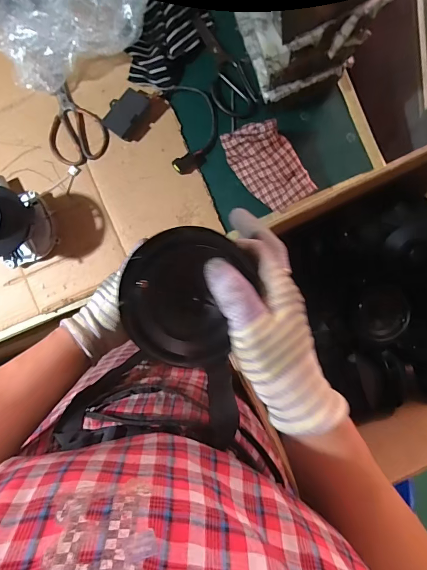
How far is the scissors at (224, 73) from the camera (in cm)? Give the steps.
Opposite edges: (194, 14), (250, 116)
Real span across the line of sight ~ 21.1 cm
Span in pixels = sqrt((250 - 194)**2 + (116 - 14)**2) = 116 px
Focal length ~ 340 px
Distance = focal length * real span / span in pixels = 340 * 21.1 / 116 = 61.8 cm
